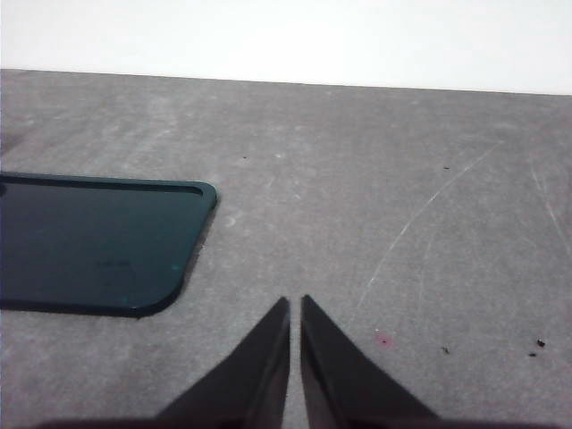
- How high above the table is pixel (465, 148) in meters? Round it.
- 0.00 metres
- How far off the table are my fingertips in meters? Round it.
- 0.11 metres
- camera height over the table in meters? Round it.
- 0.21 metres
